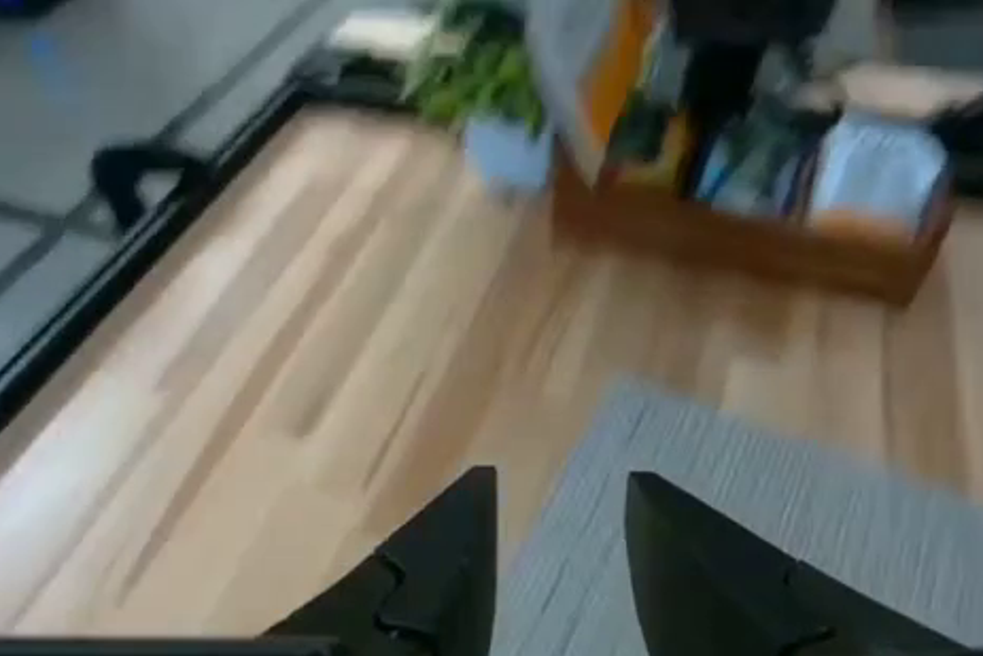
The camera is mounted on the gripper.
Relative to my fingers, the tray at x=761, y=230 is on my right.
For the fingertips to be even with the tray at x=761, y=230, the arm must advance 34.8 centimeters.
